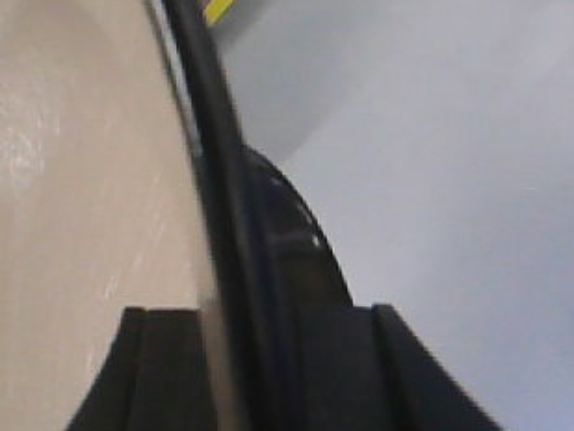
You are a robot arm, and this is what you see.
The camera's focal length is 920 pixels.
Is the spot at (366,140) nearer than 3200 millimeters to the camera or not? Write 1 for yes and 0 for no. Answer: 1
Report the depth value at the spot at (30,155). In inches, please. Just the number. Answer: 8.2
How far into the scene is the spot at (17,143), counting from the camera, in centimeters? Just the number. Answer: 21.2
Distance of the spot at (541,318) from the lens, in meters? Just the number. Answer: 1.233
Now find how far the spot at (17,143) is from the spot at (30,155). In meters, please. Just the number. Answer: 0.006
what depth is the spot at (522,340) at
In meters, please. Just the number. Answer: 1.237
